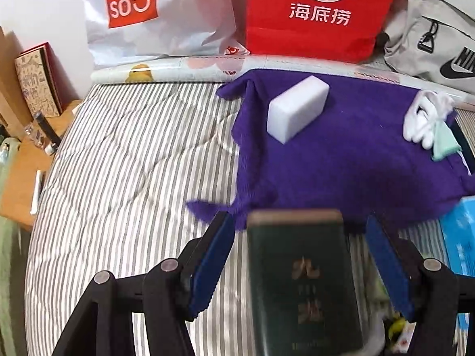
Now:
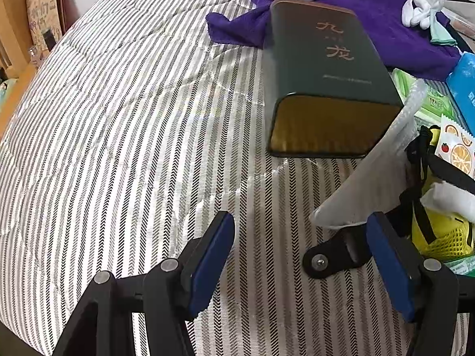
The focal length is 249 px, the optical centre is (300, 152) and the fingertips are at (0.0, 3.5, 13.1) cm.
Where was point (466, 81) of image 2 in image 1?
[458, 231]
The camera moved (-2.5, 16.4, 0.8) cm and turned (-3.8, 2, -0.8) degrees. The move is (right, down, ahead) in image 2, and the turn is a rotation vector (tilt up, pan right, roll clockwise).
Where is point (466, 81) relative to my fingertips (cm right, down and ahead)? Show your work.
In image 1: (458, 231)
Lens distortion: too large to triangulate
Depth by eye ≈ 24.1 cm
Right of the camera ≈ 19.9 cm
Down from the camera ≈ -8.5 cm
Offset = (right, down, depth) - fingertips = (19.9, -8.5, 24.1) - (0.0, 3.5, 13.1) = (19.9, -12.0, 11.0) cm
Between the fingers? no
